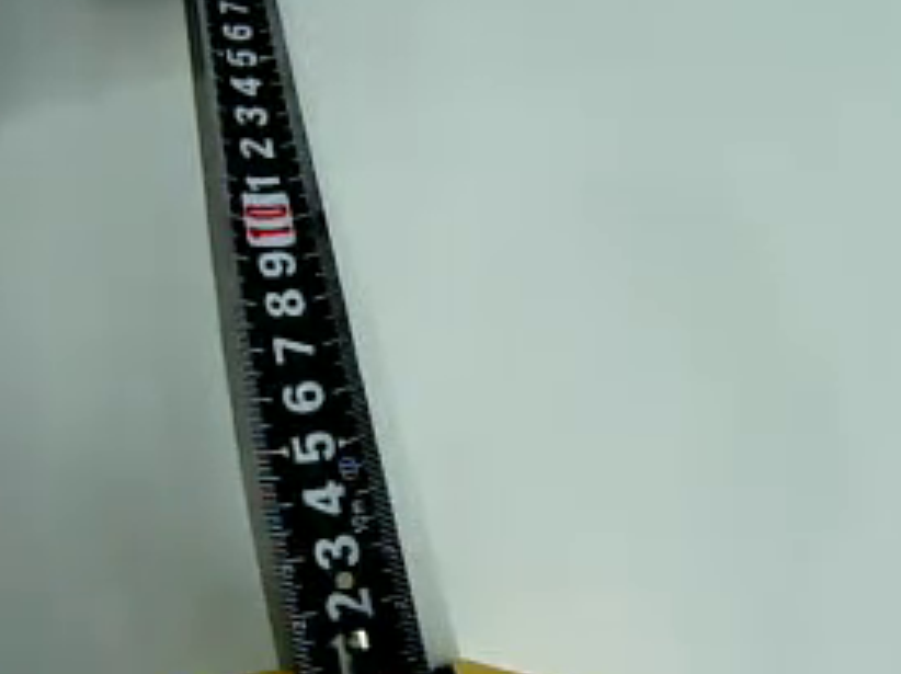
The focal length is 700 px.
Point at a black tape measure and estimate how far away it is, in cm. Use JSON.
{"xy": [317, 481], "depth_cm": 11.9}
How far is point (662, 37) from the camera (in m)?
0.18
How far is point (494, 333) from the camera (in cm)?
15.2
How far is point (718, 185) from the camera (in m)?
0.17
